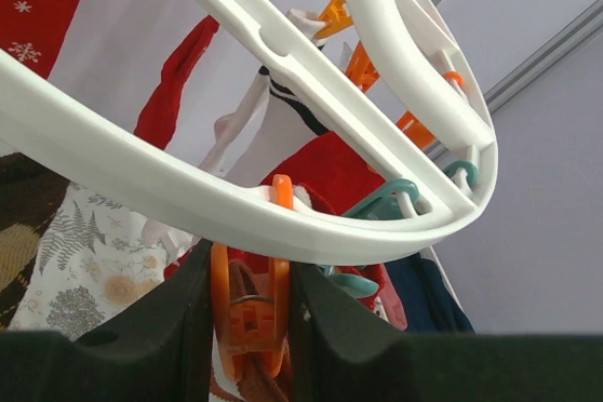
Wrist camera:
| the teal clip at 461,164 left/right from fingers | 8.7 cm right |
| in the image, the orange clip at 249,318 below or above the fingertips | below |
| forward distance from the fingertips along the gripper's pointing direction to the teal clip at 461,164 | 5.1 cm |
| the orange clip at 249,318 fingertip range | 2.9 cm |
